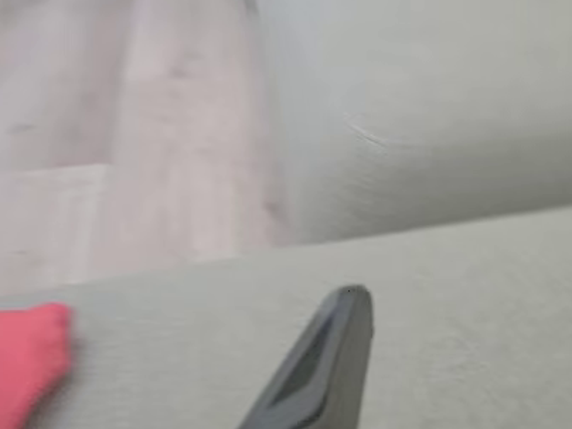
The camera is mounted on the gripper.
In this photo, of pixel column 37, row 118 and pixel column 214, row 184, the one closer to the camera is pixel column 214, row 184.
Pixel column 194, row 214 has a depth from the camera of 113.0 cm.
Pixel column 431, row 351 lies at roughly 32.8 cm from the camera.
The 3D distance between pixel column 431, row 351 and pixel column 37, row 118 comes to 120.7 cm.
Measured from the camera, pixel column 446, row 104 is 61.1 cm away.
